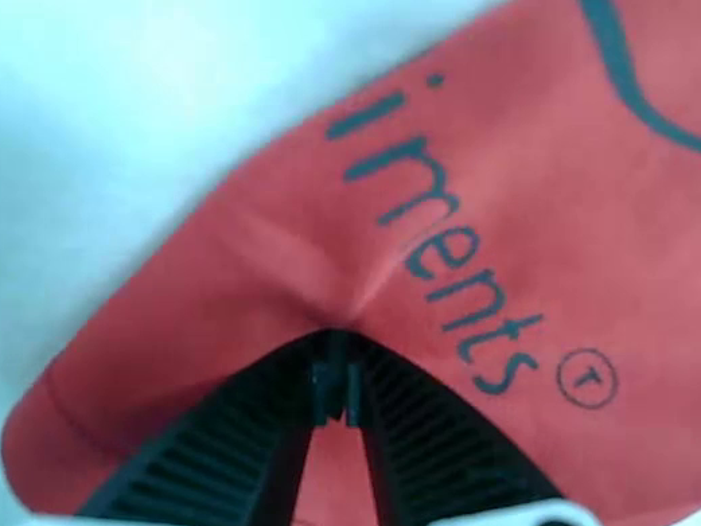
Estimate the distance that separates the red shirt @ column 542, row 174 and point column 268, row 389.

My estimate is 67 millimetres.

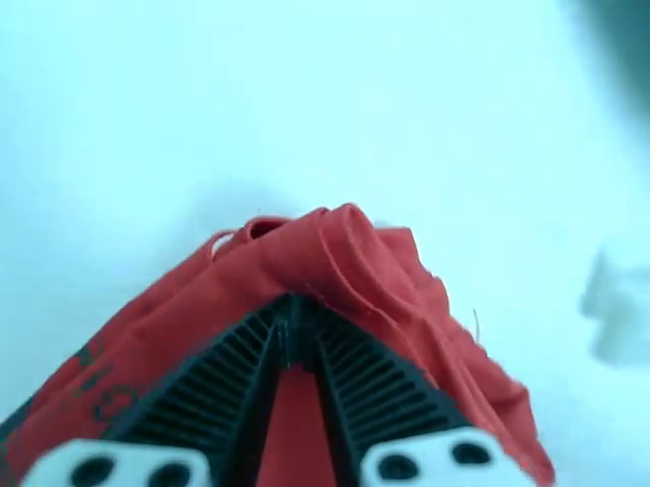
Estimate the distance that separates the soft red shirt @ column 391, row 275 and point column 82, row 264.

My estimate is 106 millimetres.

